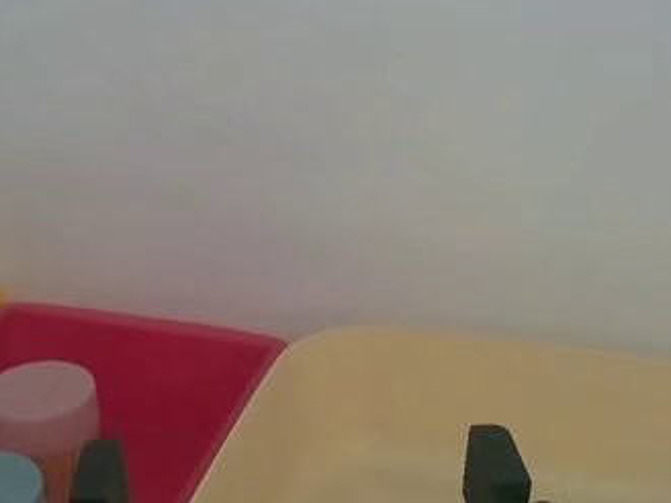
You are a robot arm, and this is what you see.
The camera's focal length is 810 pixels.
The 3D distance between the spot at pixel (432, 414) and the spot at pixel (592, 156) comes to 0.16 meters.
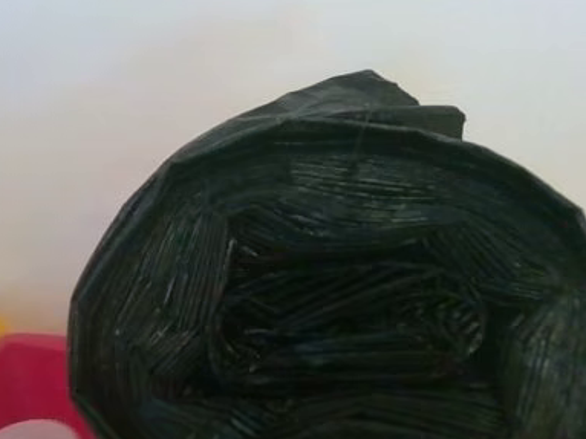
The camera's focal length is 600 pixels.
The 3D distance between the spot at pixel (0, 179) and the spot at pixel (441, 101) comes to 0.28 meters.
